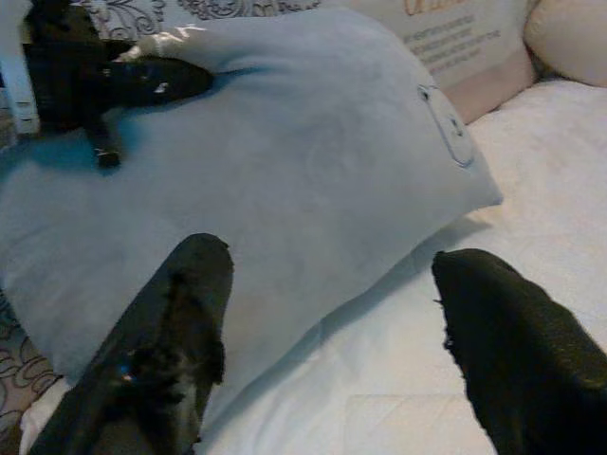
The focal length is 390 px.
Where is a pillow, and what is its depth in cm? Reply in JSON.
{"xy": [312, 180], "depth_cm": 28.4}
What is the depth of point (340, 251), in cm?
29.5
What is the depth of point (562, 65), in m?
0.864
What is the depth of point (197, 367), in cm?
7.0
